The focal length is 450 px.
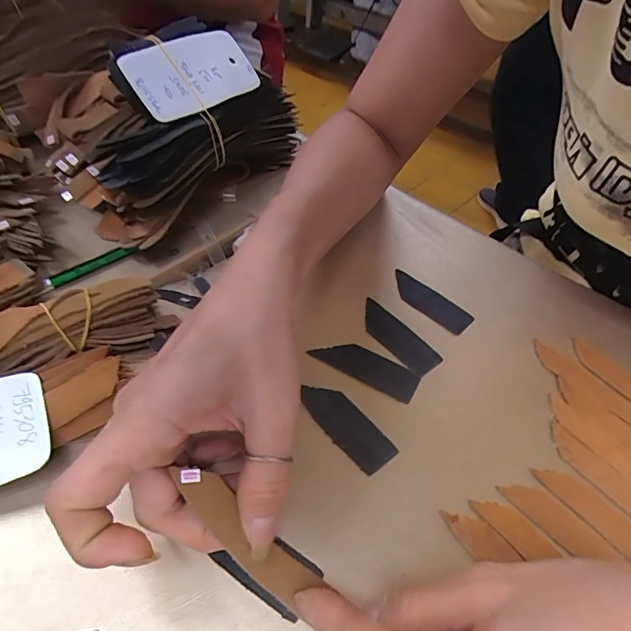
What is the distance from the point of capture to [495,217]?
68.78 inches

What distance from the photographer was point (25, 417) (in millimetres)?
207

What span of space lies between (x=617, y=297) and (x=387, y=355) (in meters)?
0.196

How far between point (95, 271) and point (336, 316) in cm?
16.5

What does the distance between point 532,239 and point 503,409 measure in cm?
23.1

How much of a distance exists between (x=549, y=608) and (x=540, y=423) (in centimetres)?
14.6

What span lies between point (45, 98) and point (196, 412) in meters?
0.317

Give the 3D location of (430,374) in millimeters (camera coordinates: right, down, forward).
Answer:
(69, 36, 271)

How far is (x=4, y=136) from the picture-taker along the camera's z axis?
1.104ft

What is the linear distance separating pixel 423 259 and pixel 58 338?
257 millimetres

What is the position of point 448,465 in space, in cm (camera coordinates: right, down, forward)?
(6.9, 7.8, 23.3)

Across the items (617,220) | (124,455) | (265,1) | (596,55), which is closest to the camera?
(124,455)

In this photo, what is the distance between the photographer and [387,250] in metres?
0.357

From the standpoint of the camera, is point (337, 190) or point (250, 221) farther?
point (250, 221)

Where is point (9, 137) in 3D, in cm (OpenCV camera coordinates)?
(-23.6, -13.7, 34.5)

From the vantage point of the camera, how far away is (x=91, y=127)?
1.068 feet

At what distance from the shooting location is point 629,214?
0.240 m

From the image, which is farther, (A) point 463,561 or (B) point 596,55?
(B) point 596,55

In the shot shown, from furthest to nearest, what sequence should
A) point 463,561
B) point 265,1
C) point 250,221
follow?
1. point 265,1
2. point 250,221
3. point 463,561

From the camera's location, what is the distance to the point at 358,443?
23.8 centimetres

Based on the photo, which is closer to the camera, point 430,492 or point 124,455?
point 124,455

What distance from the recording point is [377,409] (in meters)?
0.252

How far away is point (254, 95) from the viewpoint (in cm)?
36.3
